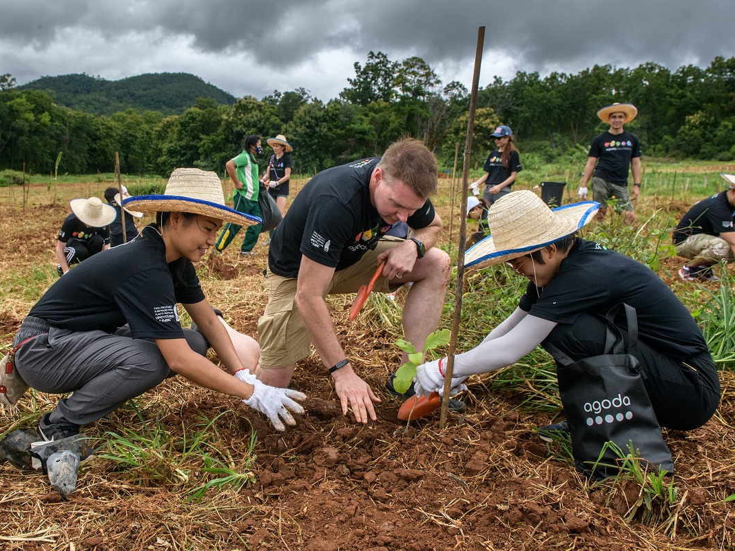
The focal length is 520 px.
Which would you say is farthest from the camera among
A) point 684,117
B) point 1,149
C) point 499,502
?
point 684,117

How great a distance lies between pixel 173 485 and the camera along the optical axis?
1.80 meters

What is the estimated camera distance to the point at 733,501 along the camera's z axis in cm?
173

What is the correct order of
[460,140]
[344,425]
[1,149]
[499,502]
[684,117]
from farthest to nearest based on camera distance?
[684,117] → [1,149] → [460,140] → [344,425] → [499,502]

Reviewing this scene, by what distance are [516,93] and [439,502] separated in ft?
190

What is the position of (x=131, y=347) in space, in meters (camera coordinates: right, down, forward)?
(-0.91, 0.28, 1.99)

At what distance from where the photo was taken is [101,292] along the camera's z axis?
1962 millimetres

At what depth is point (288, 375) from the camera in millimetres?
2514

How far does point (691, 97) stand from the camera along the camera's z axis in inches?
1679

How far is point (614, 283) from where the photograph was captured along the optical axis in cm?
180

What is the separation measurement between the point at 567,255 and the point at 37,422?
90.0 inches

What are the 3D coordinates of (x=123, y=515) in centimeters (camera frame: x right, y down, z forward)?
(-78, 77, 165)

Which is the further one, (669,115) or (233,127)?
(669,115)

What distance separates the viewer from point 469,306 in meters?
3.18

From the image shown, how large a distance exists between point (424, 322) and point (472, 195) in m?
3.42

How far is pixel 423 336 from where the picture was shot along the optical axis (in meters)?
2.57

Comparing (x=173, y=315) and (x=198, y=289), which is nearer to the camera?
(x=173, y=315)

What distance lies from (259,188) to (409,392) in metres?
3.99

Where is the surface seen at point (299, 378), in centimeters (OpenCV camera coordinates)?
(-36, 54, 273)

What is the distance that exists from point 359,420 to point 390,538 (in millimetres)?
523

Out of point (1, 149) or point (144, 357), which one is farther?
point (1, 149)

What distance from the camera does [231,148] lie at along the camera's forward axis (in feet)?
123

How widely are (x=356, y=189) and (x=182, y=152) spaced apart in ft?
142
